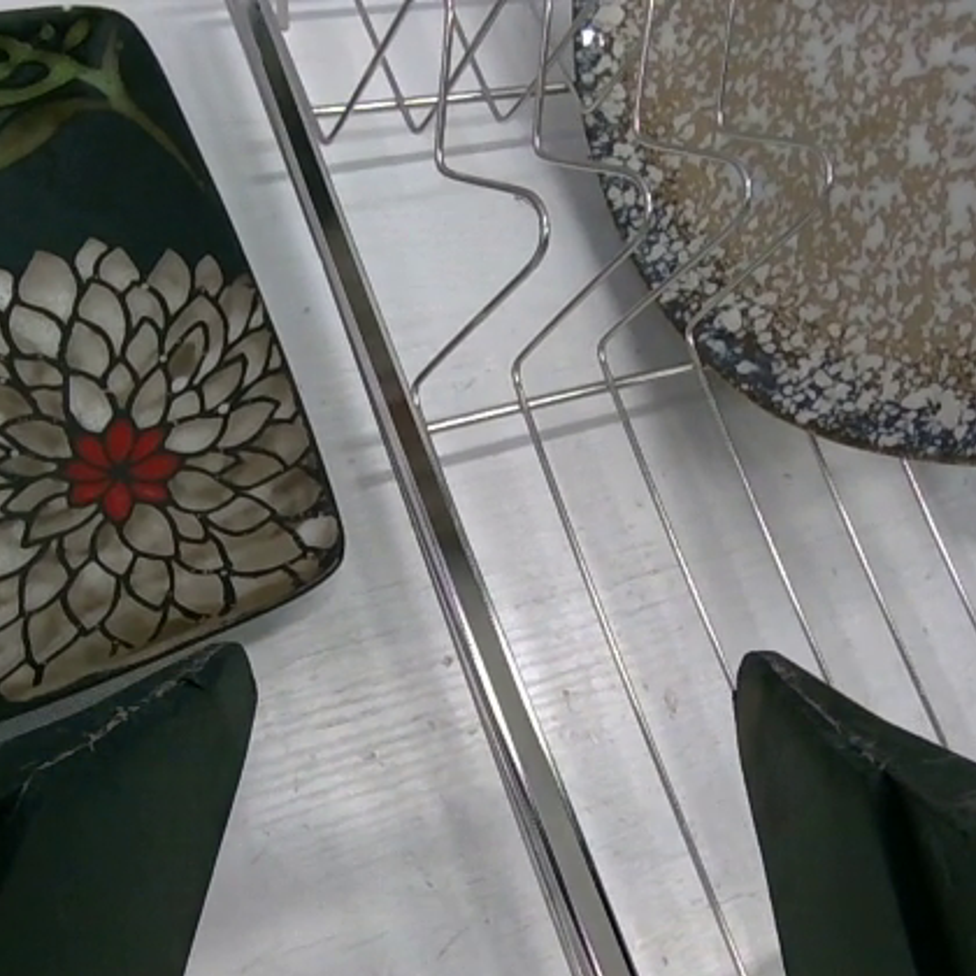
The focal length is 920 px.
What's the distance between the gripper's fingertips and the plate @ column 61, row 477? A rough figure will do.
about 16 centimeters
